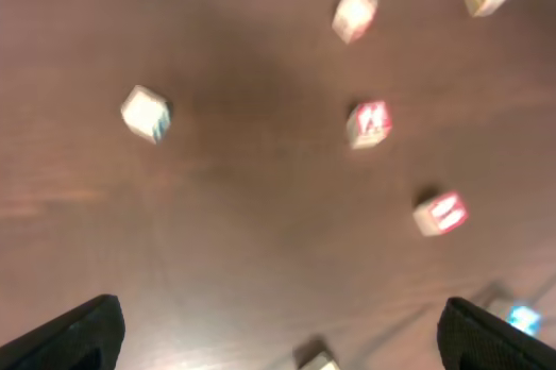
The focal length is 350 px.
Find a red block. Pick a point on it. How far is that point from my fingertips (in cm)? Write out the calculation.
Where the fingertips would meet: pixel (274, 314), depth ≈ 9.5 cm
Red block: pixel (440, 213), depth ≈ 33.4 cm
Forward = object depth - fingertip depth = 33.4 - 9.5 = 23.9 cm
Right of the fingertips ≈ 15.9 cm
Down from the fingertips ≈ -1.3 cm
Straight-line distance = √(forward² + right² + down²) = √(23.9² + 15.9² + (-1.3)²) = 28.7 cm
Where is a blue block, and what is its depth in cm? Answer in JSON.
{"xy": [522, 317], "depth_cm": 33.0}
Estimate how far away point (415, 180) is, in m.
0.368
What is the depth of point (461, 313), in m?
0.084
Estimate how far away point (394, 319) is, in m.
0.342
